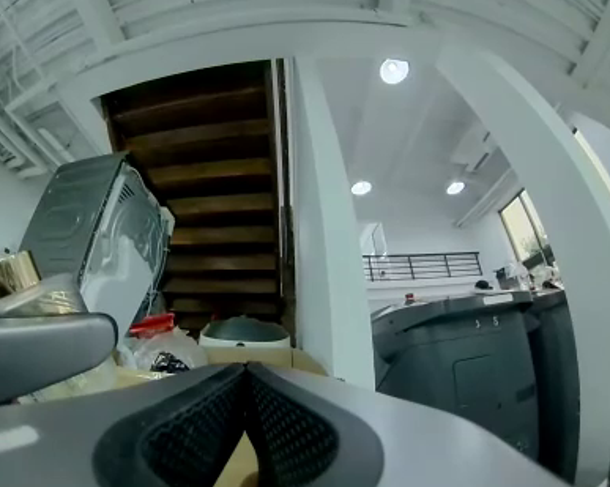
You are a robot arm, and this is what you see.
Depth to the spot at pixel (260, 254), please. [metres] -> I'd say 2.07 m.
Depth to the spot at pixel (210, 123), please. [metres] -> I'd say 1.52 m.
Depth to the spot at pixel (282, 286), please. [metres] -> I'd say 2.22 m.
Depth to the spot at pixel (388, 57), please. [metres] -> I'd say 1.20 m.
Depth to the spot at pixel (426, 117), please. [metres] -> I'd say 4.28 m.
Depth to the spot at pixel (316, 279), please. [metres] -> I'd say 0.83 m.
